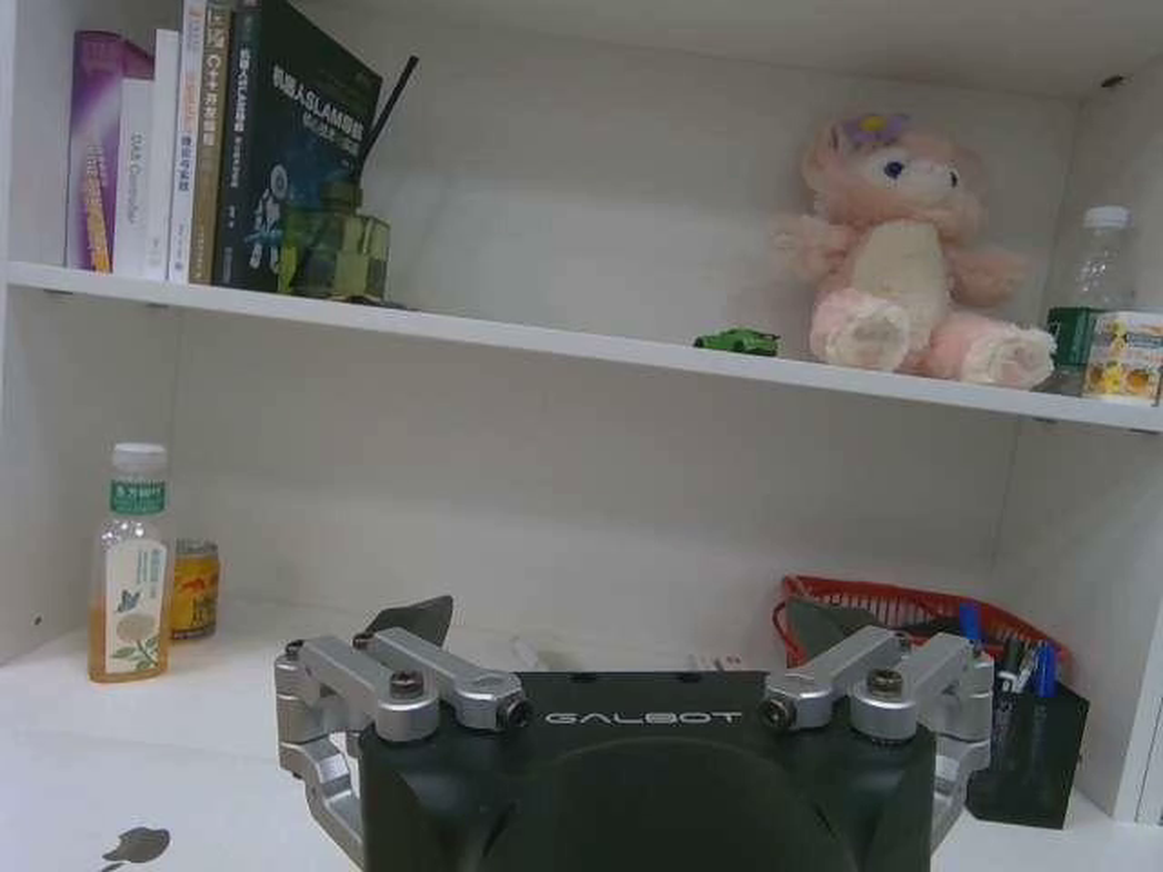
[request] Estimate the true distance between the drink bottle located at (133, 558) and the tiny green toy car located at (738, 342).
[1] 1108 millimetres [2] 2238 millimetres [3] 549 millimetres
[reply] 3
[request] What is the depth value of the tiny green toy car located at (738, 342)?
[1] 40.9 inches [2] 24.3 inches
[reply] 2
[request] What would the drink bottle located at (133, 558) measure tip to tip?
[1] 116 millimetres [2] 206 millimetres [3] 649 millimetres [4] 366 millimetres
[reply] 2
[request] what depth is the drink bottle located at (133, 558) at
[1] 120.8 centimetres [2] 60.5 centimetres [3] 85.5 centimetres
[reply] 2
